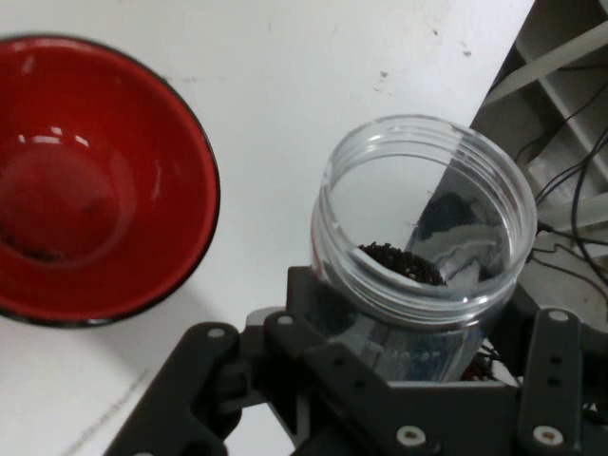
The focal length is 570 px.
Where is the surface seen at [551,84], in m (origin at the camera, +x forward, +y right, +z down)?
(1.285, 0.546, -0.318)

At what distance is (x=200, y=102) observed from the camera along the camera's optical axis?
41.2 centimetres

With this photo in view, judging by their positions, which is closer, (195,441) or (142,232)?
(195,441)

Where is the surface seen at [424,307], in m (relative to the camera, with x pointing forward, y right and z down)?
(0.154, 0.032, 0.021)

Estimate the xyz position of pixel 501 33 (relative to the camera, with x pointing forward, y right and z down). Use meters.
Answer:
(0.648, 0.219, -0.217)

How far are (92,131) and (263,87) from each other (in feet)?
0.476

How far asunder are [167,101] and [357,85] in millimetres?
219

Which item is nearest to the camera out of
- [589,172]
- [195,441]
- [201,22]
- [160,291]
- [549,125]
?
[195,441]

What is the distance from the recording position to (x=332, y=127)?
476 mm

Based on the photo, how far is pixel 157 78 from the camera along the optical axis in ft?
1.078

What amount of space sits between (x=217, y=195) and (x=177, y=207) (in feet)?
0.090

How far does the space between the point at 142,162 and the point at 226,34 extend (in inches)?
5.47

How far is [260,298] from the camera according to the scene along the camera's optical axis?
40.6 cm

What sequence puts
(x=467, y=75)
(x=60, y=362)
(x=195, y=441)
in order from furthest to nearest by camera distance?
1. (x=467, y=75)
2. (x=60, y=362)
3. (x=195, y=441)

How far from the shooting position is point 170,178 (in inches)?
13.78

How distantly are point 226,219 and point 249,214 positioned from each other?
0.062ft

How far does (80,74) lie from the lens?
31.8cm

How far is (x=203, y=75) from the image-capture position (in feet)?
1.371

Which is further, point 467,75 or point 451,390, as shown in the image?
point 467,75

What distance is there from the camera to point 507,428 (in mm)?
104

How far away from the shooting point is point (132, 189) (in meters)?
0.359

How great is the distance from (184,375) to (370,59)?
1.467 ft

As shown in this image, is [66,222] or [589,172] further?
[589,172]
